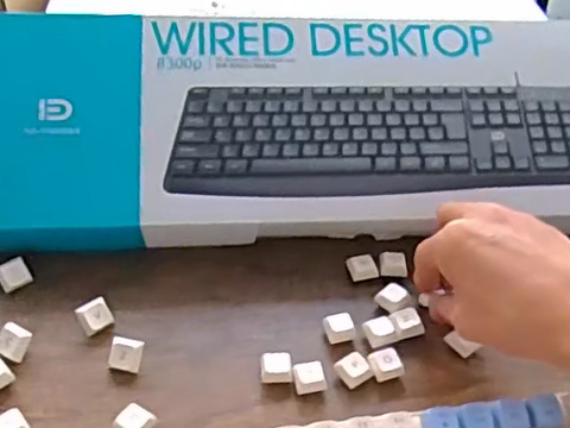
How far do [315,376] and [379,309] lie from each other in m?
0.073

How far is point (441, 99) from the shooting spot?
0.505 meters

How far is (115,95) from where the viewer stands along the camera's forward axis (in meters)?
0.489

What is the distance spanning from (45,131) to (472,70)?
29.7cm

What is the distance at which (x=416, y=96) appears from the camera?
0.504m

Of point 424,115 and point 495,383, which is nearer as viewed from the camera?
point 495,383

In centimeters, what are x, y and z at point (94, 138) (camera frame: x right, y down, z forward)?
(-12.5, -5.0, 48.2)

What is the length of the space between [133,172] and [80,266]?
7.3cm

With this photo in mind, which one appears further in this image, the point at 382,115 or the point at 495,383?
the point at 382,115

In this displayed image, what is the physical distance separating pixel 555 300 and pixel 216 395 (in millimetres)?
197

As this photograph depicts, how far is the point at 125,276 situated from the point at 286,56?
7.35 inches

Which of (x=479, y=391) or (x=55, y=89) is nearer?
(x=479, y=391)

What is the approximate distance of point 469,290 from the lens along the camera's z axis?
377mm

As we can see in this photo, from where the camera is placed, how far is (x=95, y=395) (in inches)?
16.60

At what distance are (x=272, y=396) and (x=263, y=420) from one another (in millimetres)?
18

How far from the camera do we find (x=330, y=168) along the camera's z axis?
489 mm

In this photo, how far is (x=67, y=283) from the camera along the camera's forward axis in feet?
1.573

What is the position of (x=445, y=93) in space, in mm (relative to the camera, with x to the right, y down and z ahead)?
(115, -86, 507)

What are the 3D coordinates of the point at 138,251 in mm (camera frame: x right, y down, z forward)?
(-100, 26, 503)

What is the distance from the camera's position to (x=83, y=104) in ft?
1.599

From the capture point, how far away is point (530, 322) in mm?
345
